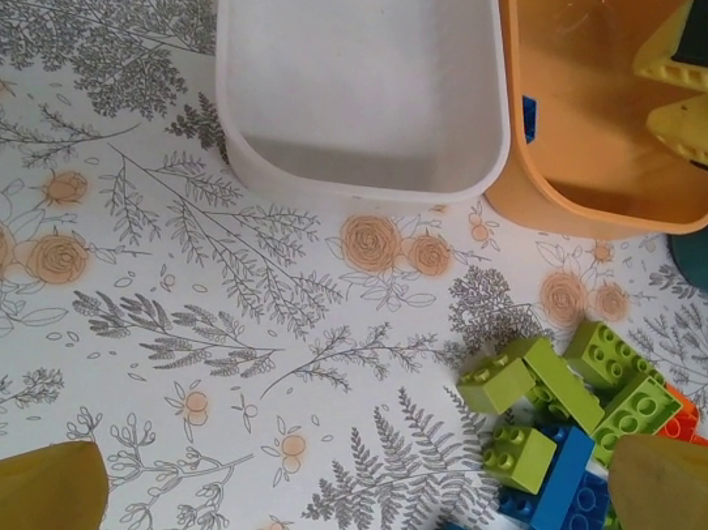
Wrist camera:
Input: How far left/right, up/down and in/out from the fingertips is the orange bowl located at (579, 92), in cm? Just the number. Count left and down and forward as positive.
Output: [-17.9, -2.8, 35.2]
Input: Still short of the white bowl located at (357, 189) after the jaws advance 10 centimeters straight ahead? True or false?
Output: True
